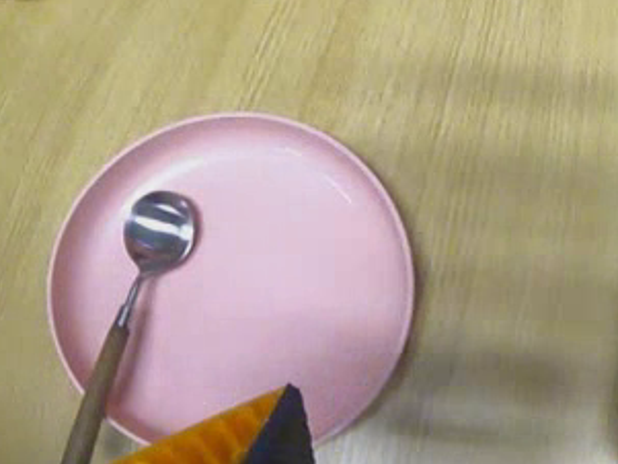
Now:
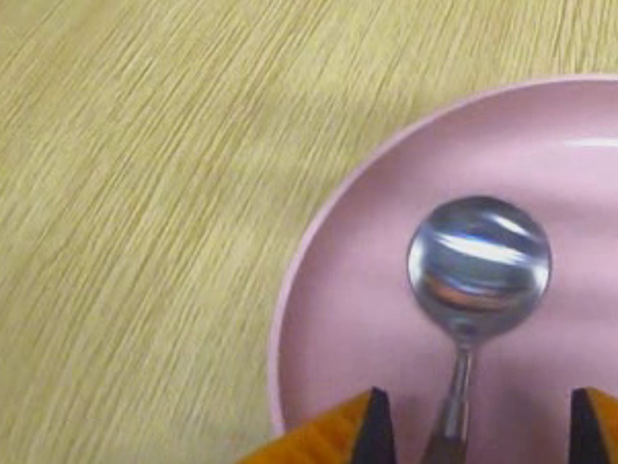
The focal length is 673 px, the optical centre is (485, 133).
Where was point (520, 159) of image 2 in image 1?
[194, 166]
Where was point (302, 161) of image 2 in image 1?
[88, 169]
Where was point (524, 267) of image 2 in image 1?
[177, 236]
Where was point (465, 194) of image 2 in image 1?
[160, 190]
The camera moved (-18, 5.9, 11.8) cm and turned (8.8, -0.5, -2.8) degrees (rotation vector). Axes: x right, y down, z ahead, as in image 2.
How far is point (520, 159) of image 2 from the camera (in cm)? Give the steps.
Match in image 1: (194, 166)
Lens distortion: too large to triangulate
Depth by eye ≈ 23.9 cm
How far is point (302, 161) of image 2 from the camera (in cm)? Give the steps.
Match in image 1: (88, 169)
Lens distortion: too large to triangulate
Depth by eye ≈ 24.8 cm
